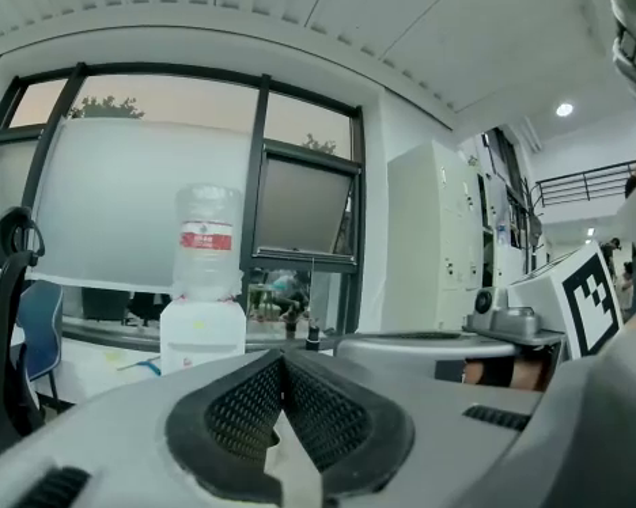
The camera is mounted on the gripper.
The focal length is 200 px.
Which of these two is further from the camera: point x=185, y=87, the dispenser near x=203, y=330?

Point x=185, y=87

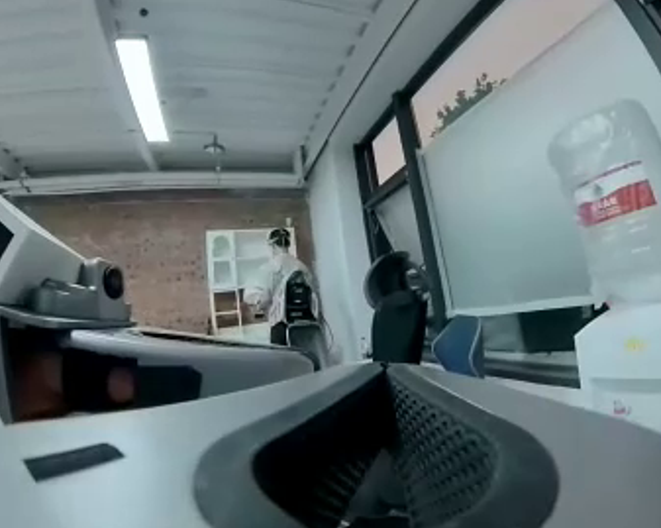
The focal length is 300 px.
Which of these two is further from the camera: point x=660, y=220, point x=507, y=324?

Point x=507, y=324

